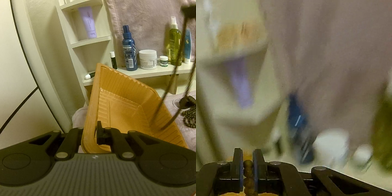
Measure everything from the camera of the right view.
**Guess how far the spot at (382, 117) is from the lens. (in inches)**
12.7 in

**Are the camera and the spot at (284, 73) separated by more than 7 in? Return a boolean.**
True

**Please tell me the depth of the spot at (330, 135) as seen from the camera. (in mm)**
390 mm

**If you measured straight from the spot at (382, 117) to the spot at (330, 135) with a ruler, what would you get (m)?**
0.110 m

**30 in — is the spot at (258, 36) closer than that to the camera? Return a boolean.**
True

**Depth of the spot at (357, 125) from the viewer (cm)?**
37.6 cm

